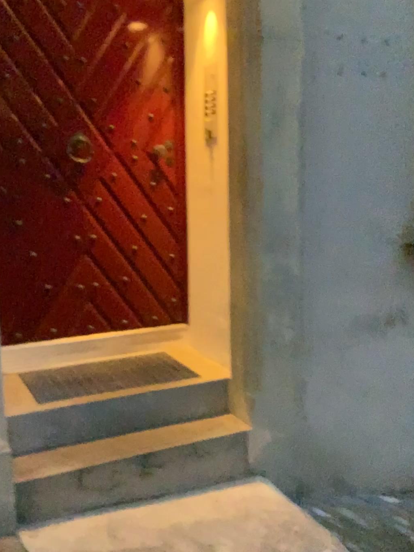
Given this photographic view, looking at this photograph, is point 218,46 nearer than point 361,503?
Yes

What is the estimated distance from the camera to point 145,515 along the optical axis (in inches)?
104

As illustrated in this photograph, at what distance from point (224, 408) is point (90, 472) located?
2.34 feet

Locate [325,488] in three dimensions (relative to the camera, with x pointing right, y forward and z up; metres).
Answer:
(0.59, 3.23, -1.05)

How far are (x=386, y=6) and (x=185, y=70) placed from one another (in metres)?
1.02

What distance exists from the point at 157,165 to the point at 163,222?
0.32 meters

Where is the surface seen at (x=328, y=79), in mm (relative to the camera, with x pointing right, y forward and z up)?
(546, 2979, 883)

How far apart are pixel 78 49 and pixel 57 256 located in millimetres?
1053

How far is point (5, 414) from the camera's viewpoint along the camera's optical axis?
2.84m

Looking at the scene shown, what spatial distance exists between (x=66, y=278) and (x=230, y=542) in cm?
162

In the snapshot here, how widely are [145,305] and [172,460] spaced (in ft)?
3.46

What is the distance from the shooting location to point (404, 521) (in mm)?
3092

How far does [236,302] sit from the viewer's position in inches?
117

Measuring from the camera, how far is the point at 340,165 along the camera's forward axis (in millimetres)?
3061

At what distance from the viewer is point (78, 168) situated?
11.1 ft

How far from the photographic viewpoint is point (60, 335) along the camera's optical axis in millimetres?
3464

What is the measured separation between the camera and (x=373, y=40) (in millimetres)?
3068

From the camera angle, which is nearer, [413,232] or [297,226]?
[297,226]

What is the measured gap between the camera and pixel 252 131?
2.85 meters

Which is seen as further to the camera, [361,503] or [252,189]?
[361,503]

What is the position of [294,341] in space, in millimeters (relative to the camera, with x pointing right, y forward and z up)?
(411, 3067, -309)
